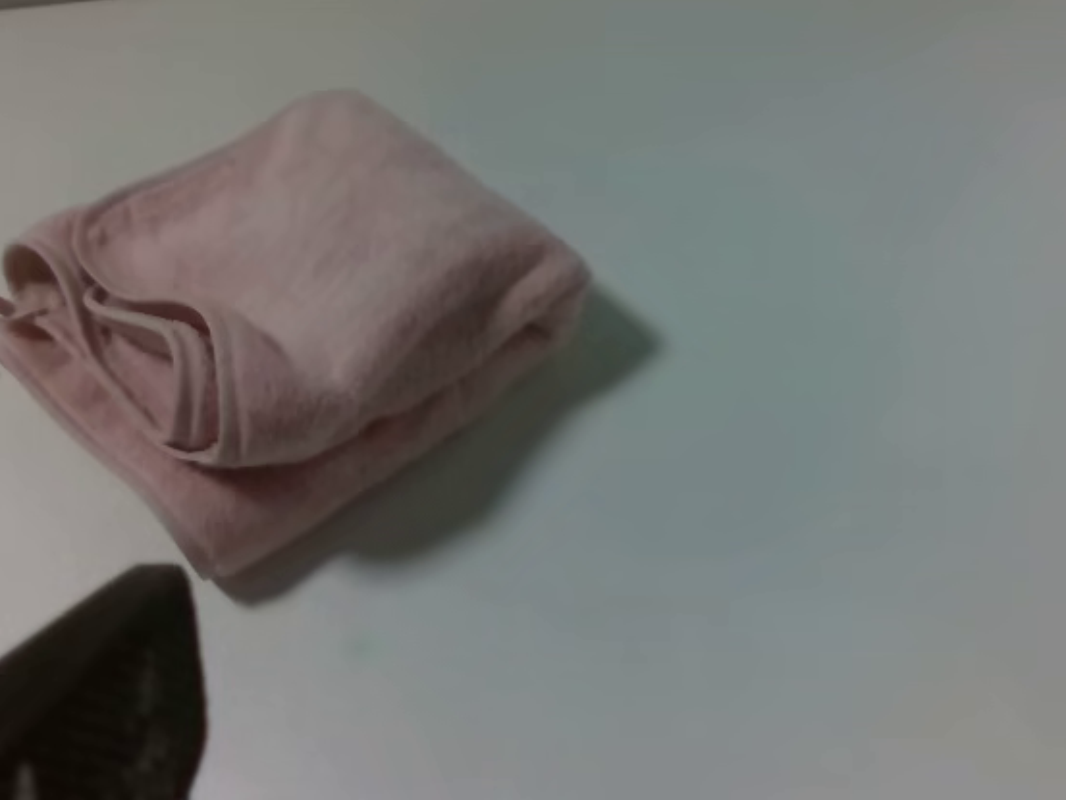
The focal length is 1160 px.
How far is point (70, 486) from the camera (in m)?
0.46
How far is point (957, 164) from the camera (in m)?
0.52
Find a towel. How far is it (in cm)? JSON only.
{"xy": [297, 319], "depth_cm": 42.9}
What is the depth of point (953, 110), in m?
0.54
